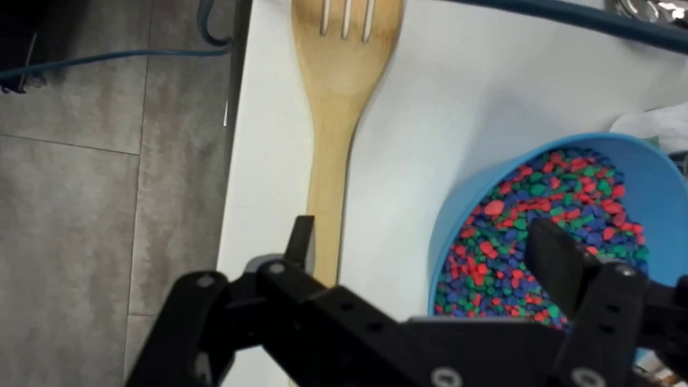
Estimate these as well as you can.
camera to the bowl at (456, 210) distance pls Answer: 8.5 inches
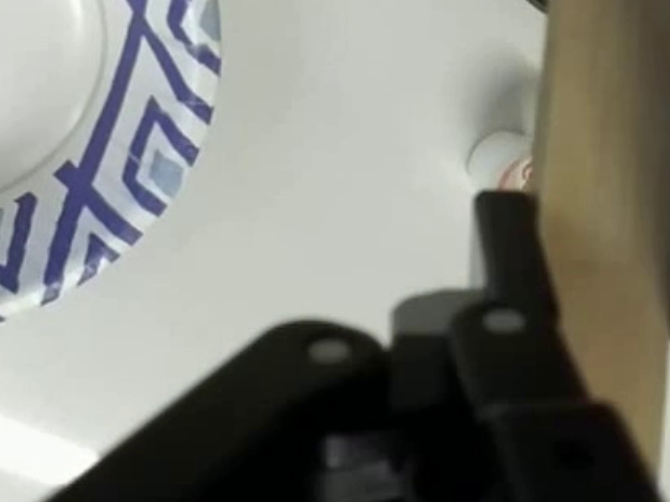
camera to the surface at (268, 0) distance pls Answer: 14.8 inches
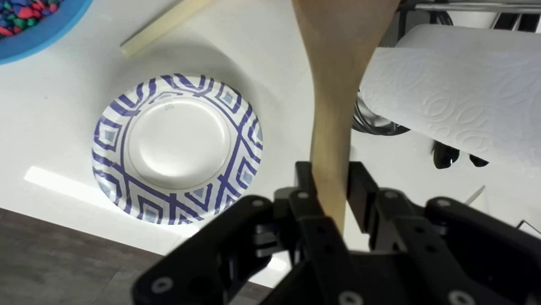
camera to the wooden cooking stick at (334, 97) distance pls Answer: 6.3 inches
